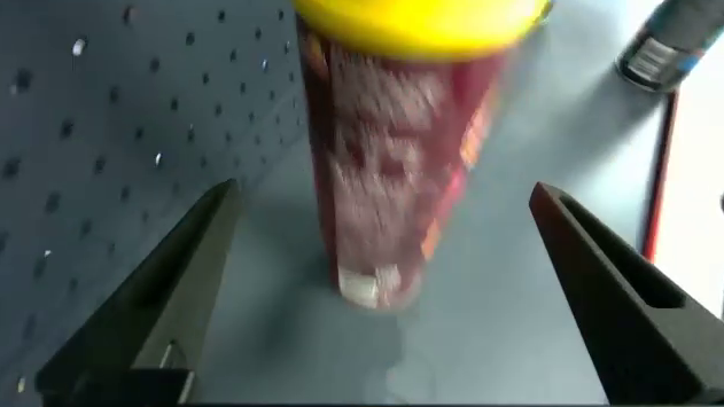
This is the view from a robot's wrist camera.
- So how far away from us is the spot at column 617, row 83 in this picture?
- 39.7 centimetres
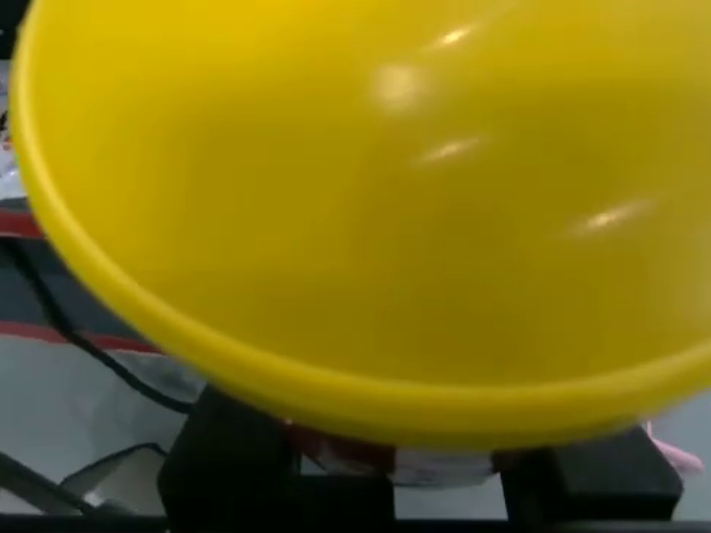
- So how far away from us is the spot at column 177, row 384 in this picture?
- 104.8 centimetres
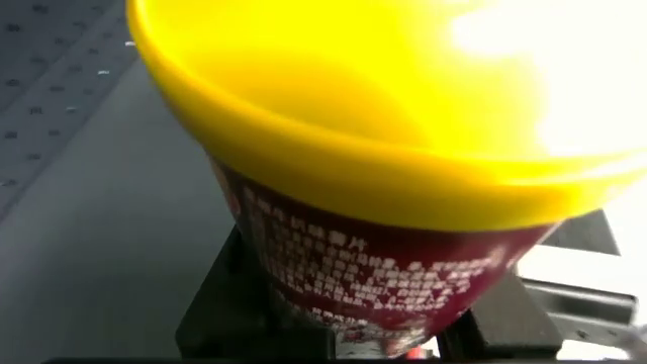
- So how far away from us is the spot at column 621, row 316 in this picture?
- 40.6 centimetres
